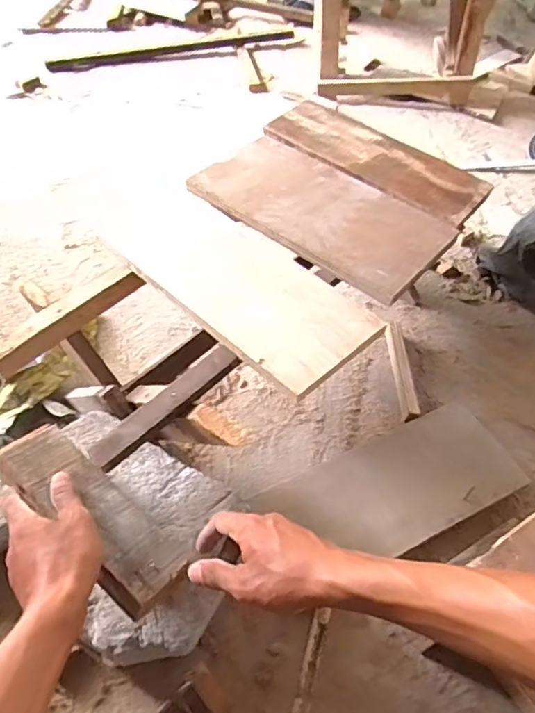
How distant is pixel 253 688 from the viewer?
22.61 inches

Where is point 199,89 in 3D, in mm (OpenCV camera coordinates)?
(-174, -685, 1409)

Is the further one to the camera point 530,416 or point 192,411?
point 530,416

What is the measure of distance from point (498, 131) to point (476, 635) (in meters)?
1.273

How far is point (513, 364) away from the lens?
0.877m

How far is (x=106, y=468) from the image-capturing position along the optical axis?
20.09 inches

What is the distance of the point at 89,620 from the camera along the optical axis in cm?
54.1

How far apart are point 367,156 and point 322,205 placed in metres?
0.154

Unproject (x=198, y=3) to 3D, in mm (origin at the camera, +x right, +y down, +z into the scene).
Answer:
(-211, -1075, 1670)

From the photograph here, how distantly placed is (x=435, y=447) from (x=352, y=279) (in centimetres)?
26.2

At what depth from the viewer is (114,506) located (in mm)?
495

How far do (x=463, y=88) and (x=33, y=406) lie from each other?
1217mm

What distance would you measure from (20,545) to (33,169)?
3.068ft

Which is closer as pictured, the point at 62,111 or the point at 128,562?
the point at 128,562

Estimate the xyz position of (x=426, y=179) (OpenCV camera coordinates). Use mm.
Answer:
(234, -260, 805)

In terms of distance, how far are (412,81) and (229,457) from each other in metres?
1.113

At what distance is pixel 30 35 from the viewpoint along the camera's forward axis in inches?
61.27

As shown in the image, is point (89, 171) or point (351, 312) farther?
point (89, 171)

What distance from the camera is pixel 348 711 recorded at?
568 mm

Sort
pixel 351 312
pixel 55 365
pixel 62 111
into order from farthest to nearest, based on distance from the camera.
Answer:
pixel 62 111, pixel 55 365, pixel 351 312

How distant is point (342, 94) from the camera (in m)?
1.386

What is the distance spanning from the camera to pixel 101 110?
1.299 meters

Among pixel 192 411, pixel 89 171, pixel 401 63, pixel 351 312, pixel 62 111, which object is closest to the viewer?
pixel 192 411
